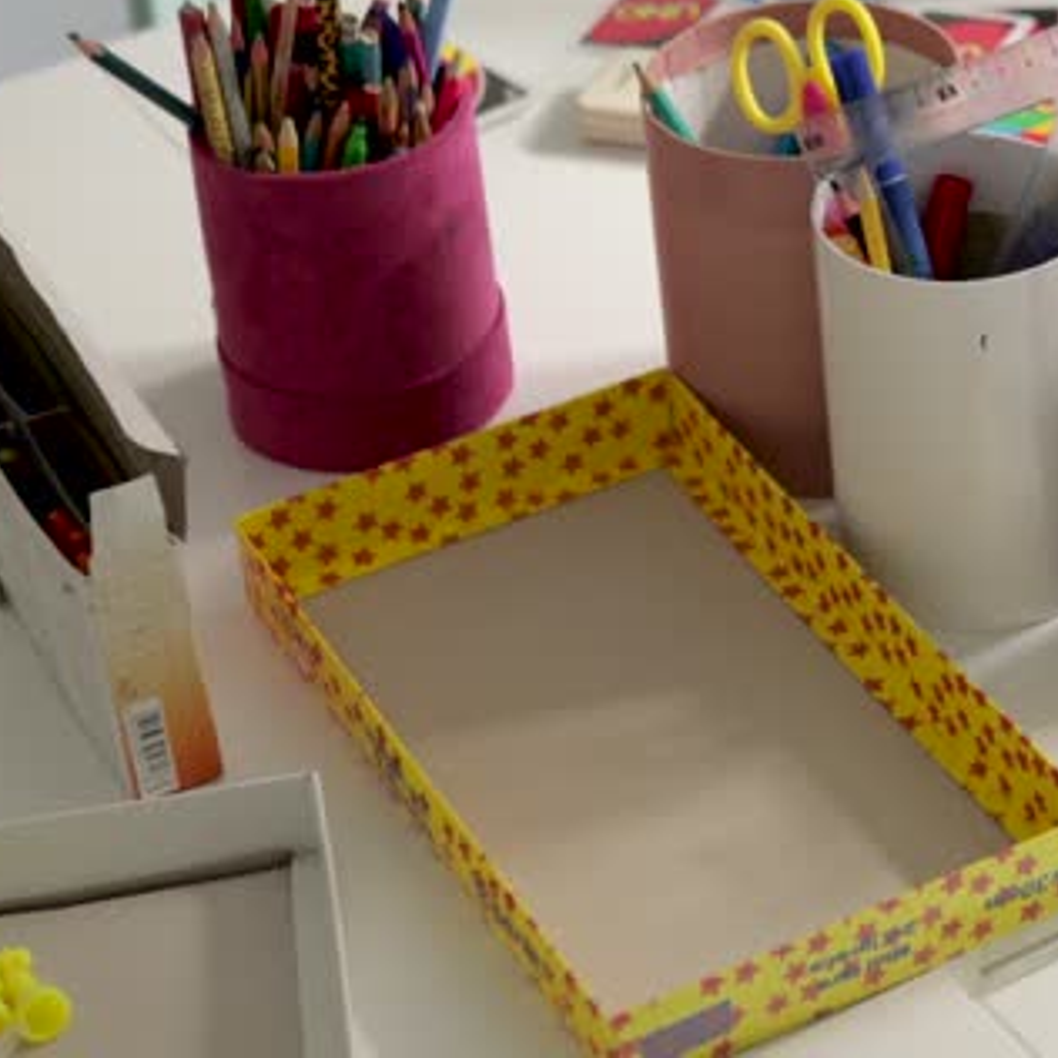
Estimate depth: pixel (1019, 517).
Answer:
Depth: 115.2 centimetres.
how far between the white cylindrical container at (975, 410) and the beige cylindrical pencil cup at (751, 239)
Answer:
Best guess: 8.2 centimetres.
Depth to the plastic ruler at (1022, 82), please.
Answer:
The camera is 115.6 centimetres from the plastic ruler at (1022, 82).
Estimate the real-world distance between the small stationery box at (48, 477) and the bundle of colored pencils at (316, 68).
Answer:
Around 12.5 centimetres.
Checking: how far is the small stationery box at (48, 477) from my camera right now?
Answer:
114.1 centimetres.
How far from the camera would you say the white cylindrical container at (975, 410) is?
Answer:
That's 113.1 centimetres.
